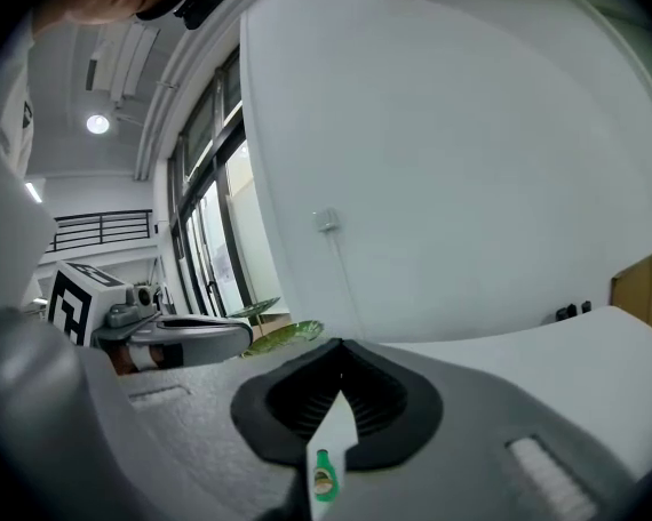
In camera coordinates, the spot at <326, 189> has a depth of 69 centimeters.
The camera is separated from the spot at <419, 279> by 55 centimeters.
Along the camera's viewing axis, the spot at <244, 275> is 168 centimeters out.
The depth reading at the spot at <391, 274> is 60 centimeters.
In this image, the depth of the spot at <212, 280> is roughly 208 centimeters.
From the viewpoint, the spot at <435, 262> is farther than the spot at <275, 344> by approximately 8 centimeters.
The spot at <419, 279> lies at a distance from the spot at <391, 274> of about 10 centimeters.
